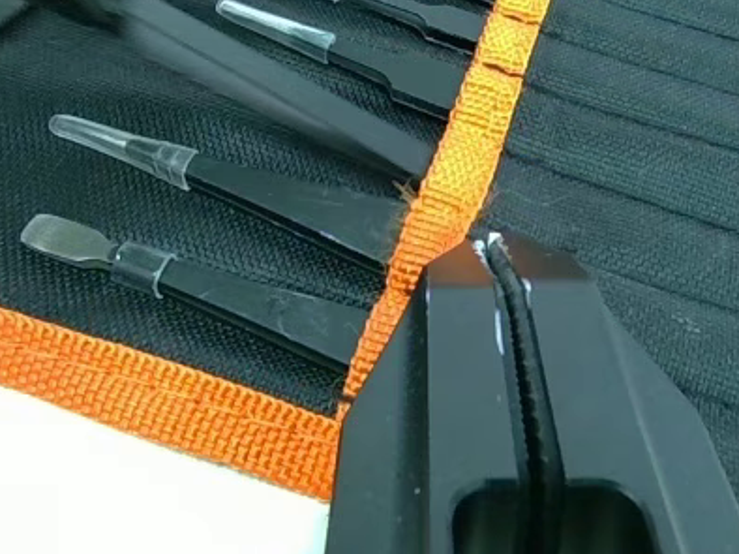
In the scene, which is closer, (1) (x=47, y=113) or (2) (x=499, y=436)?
(2) (x=499, y=436)

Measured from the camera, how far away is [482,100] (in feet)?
0.405

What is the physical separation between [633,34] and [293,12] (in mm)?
64

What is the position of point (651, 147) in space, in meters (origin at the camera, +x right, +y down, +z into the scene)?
(0.046, -0.021, 0.118)

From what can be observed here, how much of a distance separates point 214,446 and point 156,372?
1.3 cm

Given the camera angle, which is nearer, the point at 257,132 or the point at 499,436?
the point at 499,436

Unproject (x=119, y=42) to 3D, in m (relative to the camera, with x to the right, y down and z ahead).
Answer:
(-0.045, -0.042, 0.132)

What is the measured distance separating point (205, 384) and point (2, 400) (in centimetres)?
2.7

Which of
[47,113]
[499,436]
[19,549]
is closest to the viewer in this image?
[499,436]

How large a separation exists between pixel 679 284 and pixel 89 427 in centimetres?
8.4

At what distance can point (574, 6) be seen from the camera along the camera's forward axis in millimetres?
136

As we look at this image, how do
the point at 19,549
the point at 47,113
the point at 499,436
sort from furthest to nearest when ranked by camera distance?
the point at 47,113
the point at 19,549
the point at 499,436

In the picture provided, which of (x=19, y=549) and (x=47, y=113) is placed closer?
(x=19, y=549)

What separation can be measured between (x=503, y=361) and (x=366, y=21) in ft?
0.291

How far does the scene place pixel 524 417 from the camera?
65mm

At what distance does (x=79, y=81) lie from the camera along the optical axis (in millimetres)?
128

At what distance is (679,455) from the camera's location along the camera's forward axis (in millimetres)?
61

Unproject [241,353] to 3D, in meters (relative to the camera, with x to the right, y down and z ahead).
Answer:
(-0.018, 0.010, 0.105)

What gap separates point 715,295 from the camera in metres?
0.105

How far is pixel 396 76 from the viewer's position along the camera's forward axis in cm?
12.7

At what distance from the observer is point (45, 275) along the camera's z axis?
11.3 centimetres

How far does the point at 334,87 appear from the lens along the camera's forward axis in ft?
0.423
